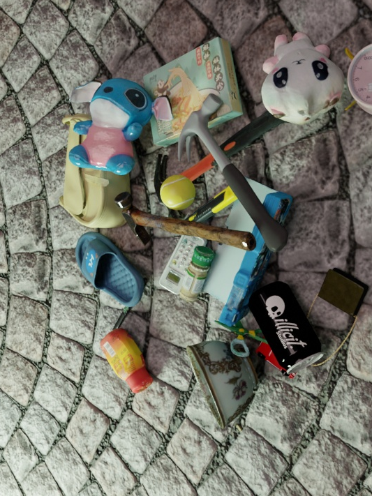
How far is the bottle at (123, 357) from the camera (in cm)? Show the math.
Edge pixels: (109, 332), (145, 389)
True size across the view: about 13.8 cm
Size in pixels = sqrt((145 - 109)^2 + (389 - 332)^2) = 67 px
Focal length: about 640 px
Distance from the camera = focal length * true size / size in pixels = 640 * 13.8 / 67 = 131.8 cm
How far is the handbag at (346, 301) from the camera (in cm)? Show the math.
Edge pixels: (356, 278), (313, 366)
True size across the view: about 17.0 cm
Size in pixels = sqrt((356 - 313)^2 + (366 - 278)^2) = 98 px
Distance from the camera = focal length * true size / size in pixels = 640 * 17.0 / 98 = 111.0 cm
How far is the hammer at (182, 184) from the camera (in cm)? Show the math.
Edge pixels: (155, 174), (284, 122)
True size across the view: about 26.0 cm
Size in pixels = sqrt((284 - 155)^2 + (174 - 122)^2) = 139 px
Distance from the camera = focal length * true size / size in pixels = 640 * 26.0 / 139 = 119.7 cm
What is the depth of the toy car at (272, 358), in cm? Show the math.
Edge pixels: (258, 345), (295, 375)
True size across the view: about 8.5 cm
Size in pixels = sqrt((295 - 258)^2 + (375 - 345)^2) = 48 px
Distance from the camera = focal length * true size / size in pixels = 640 * 8.5 / 48 = 113.3 cm
